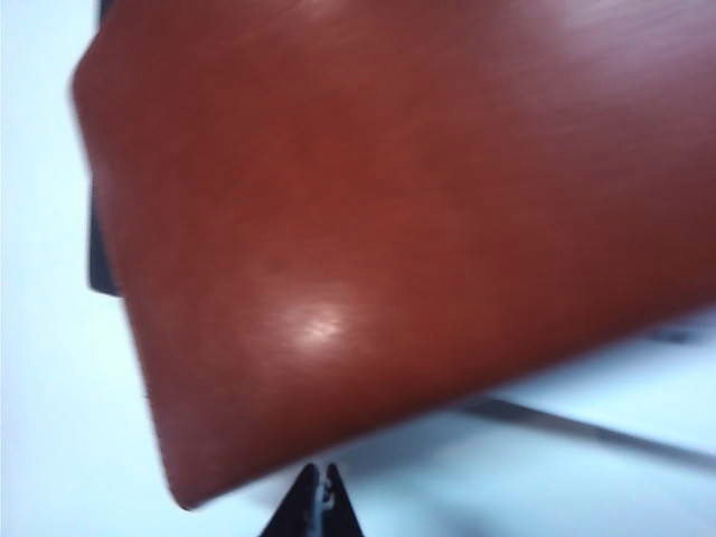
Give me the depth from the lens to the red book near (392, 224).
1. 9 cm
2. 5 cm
1. 9 cm

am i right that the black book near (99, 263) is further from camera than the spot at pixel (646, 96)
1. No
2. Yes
2. Yes

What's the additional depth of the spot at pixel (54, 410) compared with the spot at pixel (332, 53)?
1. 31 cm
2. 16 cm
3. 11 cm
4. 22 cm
4. 22 cm

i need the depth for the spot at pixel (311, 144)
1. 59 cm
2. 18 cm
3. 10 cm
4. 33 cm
3. 10 cm

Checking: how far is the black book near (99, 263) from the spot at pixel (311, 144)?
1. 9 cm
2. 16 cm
2. 16 cm

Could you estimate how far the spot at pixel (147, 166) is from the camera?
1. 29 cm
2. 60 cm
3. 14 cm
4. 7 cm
3. 14 cm

